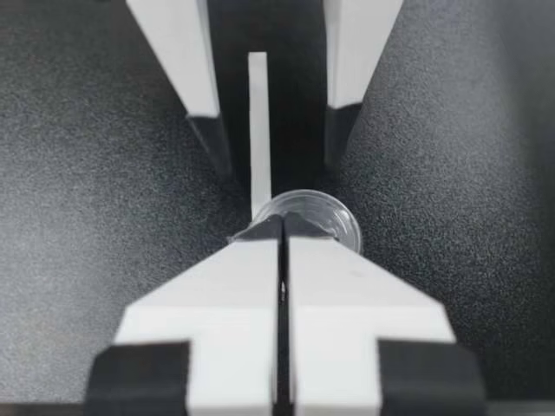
What's the range from the camera to point (414, 207)?
Answer: About 24.0 cm.
Quick one: depth of point (82, 345)?
Answer: About 22.4 cm.
For this image, is point (544, 383) less than 13 cm away from the camera? (Y/N)
Answer: N.
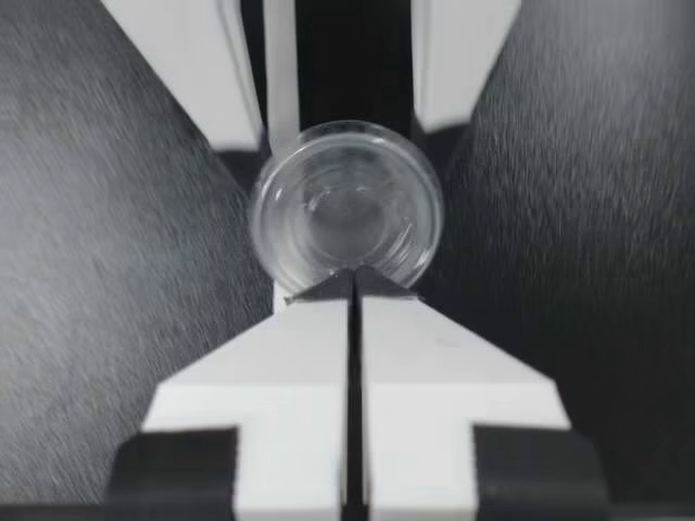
What's the range from the camera to point (491, 290)?
Answer: About 18.7 cm.
Quick one: depth of point (487, 190)?
Answer: About 19.0 cm.
For this image, is point (479, 225) less than 30 cm away from the camera? (Y/N)
Answer: Y.
